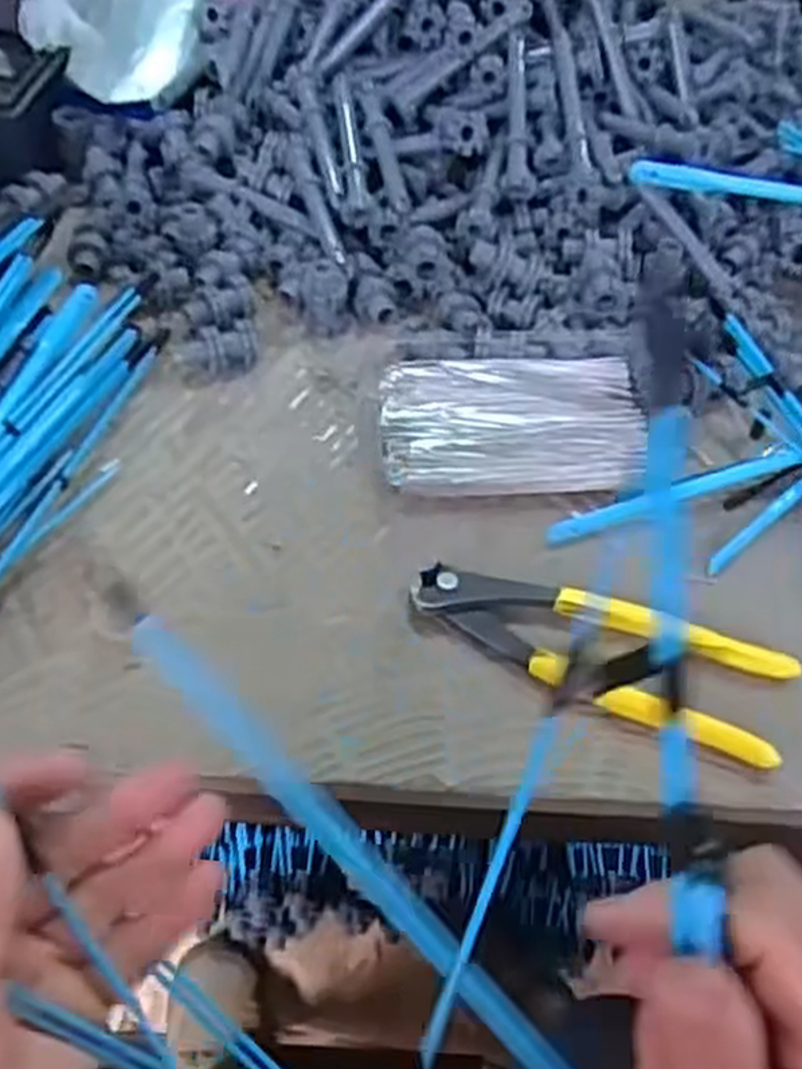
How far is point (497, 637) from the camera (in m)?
0.426
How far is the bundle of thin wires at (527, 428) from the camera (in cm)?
50.7
